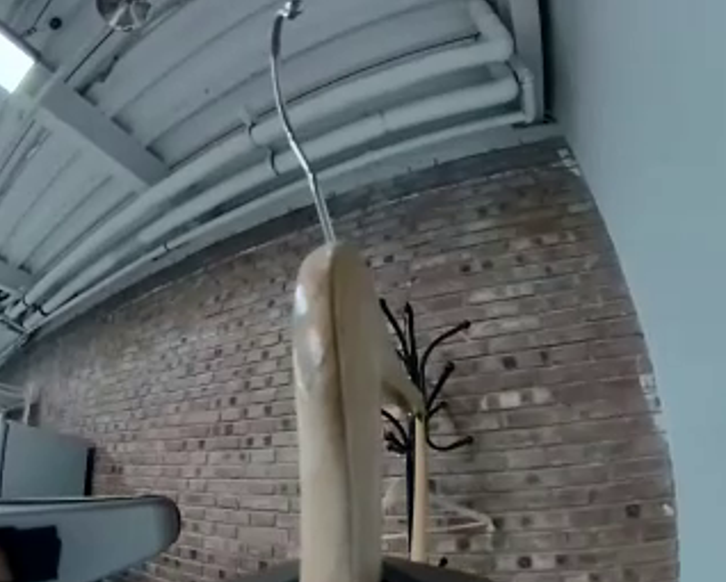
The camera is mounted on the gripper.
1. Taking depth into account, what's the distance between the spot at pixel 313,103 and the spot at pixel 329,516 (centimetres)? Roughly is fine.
136 cm
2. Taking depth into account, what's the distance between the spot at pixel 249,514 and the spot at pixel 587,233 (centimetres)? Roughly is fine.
153 cm
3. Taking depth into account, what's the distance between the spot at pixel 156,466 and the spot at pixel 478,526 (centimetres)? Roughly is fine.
140 cm
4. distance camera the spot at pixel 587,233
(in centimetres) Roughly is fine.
107 cm
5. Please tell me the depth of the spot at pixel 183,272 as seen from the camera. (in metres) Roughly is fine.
1.84 m
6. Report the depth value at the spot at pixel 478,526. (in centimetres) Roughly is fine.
76 cm
